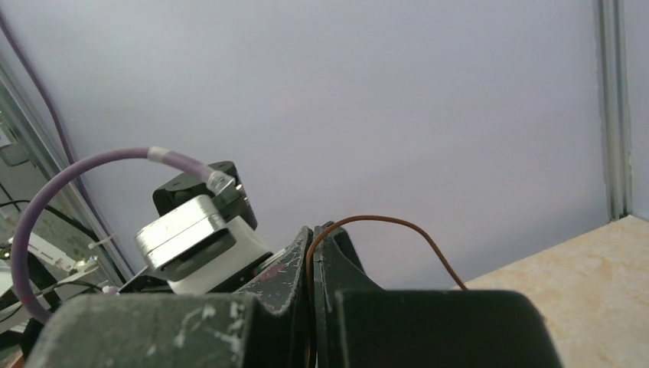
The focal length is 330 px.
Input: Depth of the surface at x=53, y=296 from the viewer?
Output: 22.3 inches
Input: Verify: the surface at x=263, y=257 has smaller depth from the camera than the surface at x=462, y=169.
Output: yes
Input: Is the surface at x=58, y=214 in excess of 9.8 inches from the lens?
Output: yes
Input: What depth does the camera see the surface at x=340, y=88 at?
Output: 23.6 inches
